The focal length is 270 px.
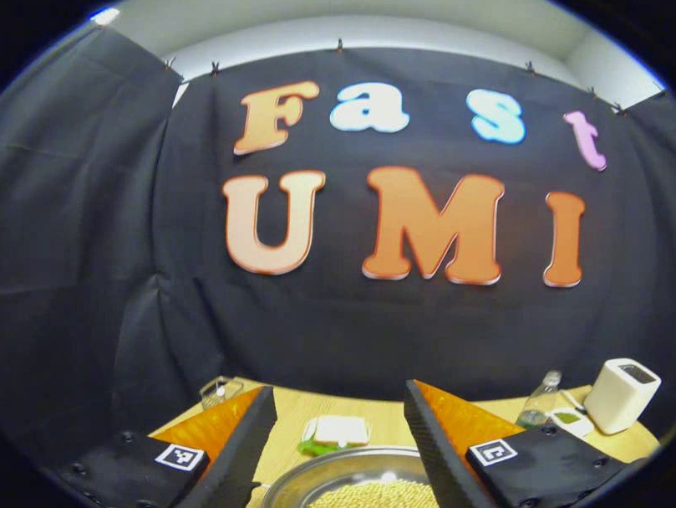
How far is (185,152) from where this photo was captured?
2.471ft

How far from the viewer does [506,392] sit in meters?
0.566

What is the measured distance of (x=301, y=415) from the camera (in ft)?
1.726

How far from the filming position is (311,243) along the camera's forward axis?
2.159 feet

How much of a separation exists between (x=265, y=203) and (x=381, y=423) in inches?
27.05

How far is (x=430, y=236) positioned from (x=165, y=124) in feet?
3.422

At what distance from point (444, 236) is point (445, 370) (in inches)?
15.72

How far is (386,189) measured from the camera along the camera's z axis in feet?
1.974

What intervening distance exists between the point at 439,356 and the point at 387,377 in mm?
156

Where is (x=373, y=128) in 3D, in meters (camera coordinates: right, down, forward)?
(0.094, -0.367, 0.615)

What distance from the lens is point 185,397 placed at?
27.59 inches

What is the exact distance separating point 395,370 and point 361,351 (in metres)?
0.113

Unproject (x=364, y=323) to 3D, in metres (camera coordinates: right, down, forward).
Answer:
(0.069, 0.199, 0.653)

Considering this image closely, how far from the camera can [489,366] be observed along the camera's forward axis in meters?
0.583

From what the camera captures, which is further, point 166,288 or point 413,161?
point 166,288

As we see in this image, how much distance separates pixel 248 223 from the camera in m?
0.687

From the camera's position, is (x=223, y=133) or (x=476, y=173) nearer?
(x=476, y=173)

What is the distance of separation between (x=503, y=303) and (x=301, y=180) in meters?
0.618

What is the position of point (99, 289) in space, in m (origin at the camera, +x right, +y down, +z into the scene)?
(-0.698, 0.105, 0.540)

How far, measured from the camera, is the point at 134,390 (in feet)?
1.807

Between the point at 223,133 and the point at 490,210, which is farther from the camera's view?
the point at 223,133
